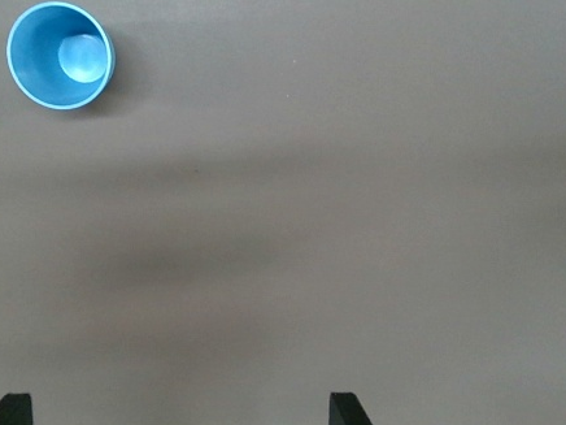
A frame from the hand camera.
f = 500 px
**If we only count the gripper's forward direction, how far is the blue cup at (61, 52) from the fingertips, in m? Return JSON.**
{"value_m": 0.325}

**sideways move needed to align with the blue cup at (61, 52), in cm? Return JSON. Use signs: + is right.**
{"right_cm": -13.4}

